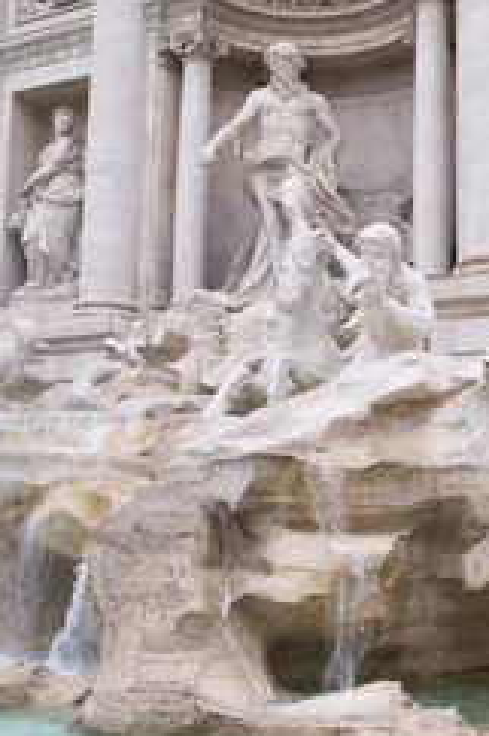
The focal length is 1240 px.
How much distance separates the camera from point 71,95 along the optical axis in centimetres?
1860

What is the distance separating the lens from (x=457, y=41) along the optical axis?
46.0 feet

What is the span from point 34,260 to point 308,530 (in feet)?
39.3

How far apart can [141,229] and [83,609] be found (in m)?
9.63

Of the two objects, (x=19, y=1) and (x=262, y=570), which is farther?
(x=19, y=1)

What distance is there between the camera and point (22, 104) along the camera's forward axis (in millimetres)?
18885

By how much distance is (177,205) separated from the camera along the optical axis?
1647 cm

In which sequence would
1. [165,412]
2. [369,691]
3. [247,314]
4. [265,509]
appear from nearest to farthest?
[369,691]
[265,509]
[165,412]
[247,314]

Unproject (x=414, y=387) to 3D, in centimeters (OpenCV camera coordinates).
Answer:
(103, 12, 747)

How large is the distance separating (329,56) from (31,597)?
1097 cm

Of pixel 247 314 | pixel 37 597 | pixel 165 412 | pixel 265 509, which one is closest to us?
pixel 265 509

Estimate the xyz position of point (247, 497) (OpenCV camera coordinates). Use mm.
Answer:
(22, 711, 6894)

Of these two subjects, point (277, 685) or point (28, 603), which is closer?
point (277, 685)

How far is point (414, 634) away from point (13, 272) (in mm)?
12600

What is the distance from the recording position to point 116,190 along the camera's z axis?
16.5 m

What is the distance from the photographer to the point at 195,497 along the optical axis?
6738 mm

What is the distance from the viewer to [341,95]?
1761 cm

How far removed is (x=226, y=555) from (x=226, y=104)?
11.9 m

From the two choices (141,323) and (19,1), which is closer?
(141,323)

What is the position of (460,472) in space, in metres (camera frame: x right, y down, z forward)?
(1.21, 0.59, 6.88)

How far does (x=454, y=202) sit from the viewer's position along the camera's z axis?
1441 centimetres

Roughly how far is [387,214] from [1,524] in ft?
29.6

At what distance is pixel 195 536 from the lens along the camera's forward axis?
21.6 feet
